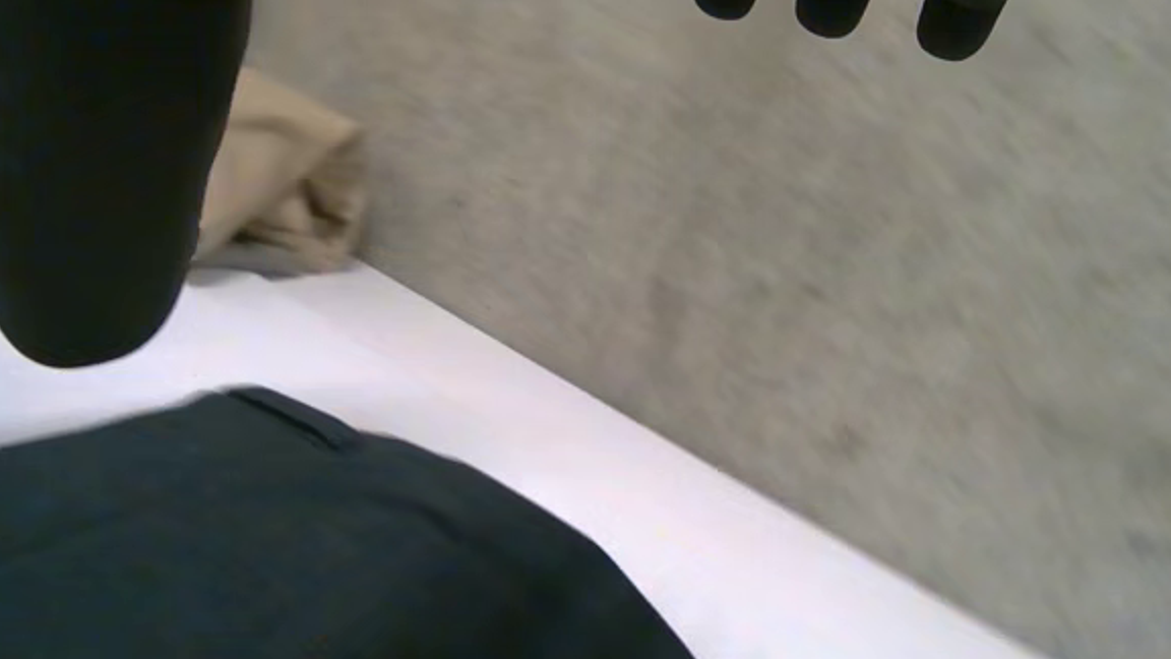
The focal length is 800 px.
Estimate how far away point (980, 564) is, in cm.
59.0
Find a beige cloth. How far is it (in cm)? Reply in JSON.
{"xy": [287, 186], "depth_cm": 65.6}
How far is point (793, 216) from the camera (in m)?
0.643
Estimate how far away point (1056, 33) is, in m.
0.558
